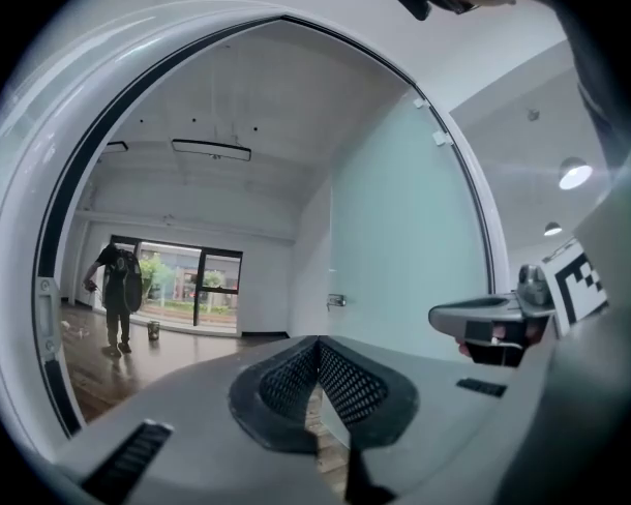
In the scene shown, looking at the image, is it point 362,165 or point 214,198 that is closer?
point 362,165

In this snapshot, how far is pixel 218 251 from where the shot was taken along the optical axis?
2949 millimetres

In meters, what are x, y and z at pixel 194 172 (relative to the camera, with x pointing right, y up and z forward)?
(-2.525, 1.710, 2.603)

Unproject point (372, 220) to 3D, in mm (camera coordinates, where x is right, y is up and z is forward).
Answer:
(329, 183, 859)

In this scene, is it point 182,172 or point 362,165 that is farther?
point 182,172

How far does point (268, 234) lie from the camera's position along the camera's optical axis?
296.6 centimetres

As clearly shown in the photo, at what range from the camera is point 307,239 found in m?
2.486

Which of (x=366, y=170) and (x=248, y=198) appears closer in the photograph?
(x=366, y=170)

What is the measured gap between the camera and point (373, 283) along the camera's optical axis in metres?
0.795

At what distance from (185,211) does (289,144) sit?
241.4 centimetres

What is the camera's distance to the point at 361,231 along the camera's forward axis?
36.71 inches

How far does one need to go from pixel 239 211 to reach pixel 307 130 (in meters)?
2.022

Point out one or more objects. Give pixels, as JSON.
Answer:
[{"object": "door", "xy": [396, 230]}]

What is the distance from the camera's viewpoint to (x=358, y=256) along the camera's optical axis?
92.9 cm

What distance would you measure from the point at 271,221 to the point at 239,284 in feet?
4.783

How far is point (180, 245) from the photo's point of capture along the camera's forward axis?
106.51 inches

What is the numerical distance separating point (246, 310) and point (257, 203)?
2.278m

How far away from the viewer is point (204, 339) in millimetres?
2214
